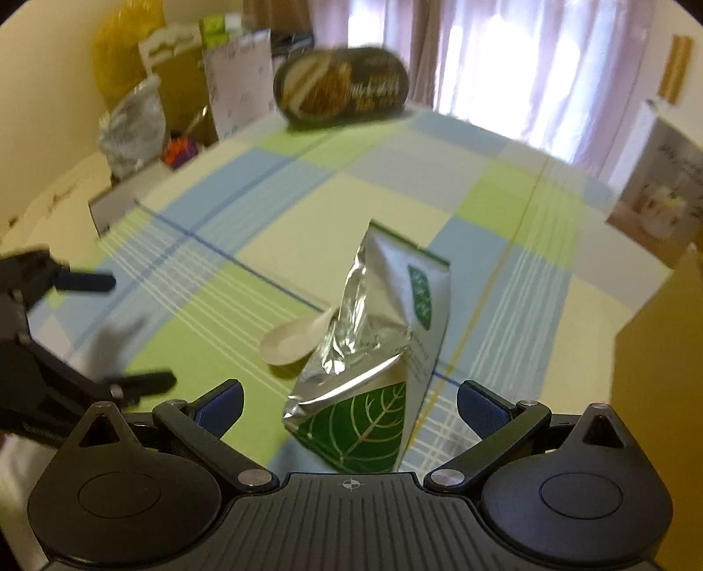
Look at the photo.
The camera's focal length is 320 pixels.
does the spot at pixel <97, 180> exceed 200 centimeters in distance from the camera Answer: no
Do you have the dark oval noodle bowl in sight? Answer: yes
whats closer to the camera the spot at pixel <236, 129> or the spot at pixel <375, 100> Answer: the spot at pixel <375, 100>
